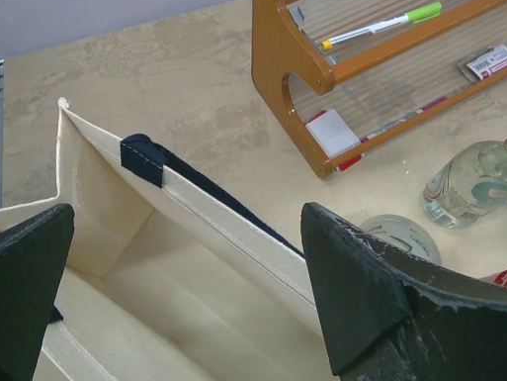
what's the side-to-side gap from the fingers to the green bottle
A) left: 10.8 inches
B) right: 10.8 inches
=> B)
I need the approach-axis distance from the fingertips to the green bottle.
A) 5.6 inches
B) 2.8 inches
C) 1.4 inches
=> A)
